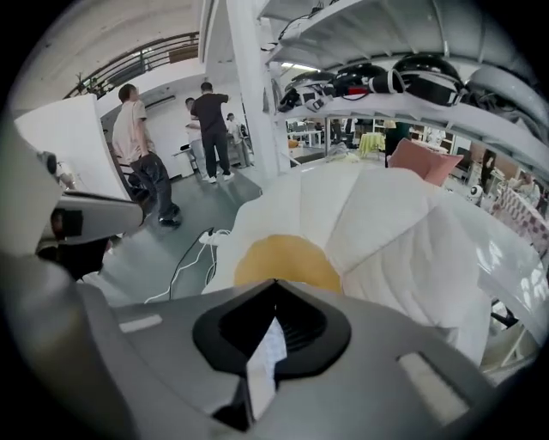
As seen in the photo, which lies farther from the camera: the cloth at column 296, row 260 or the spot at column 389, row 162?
spot at column 389, row 162
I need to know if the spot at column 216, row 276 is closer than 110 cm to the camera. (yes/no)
Yes.
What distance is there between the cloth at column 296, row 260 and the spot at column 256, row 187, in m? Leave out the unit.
1.360
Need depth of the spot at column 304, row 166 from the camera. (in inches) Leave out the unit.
40.7
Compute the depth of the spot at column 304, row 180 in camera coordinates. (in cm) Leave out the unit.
53.0
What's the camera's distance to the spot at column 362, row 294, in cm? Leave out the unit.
27.8
